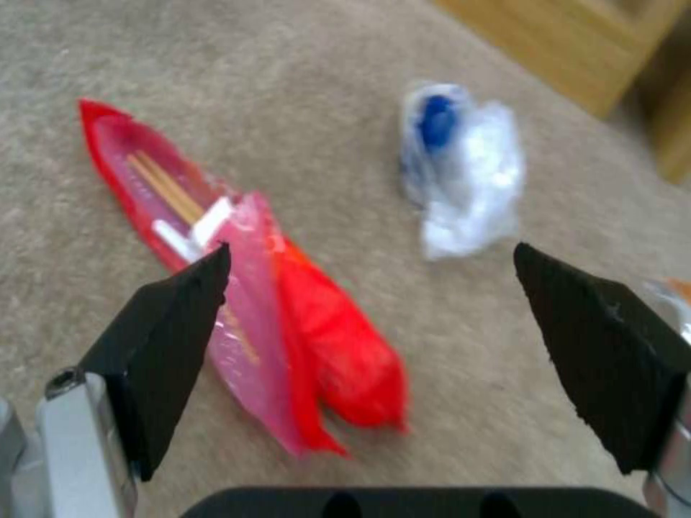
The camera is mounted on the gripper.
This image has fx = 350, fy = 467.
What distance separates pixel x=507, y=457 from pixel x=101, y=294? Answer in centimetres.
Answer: approx 22.6 cm
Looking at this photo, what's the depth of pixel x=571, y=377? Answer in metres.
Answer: Looks like 0.097 m.
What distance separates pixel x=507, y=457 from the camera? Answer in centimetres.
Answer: Approximately 19.4 cm.
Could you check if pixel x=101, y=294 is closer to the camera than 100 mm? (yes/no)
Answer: No.
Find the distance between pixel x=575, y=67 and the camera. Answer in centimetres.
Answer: I'd estimate 55.7 cm.
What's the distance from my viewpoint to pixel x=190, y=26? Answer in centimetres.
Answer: The depth is 33.0 cm.
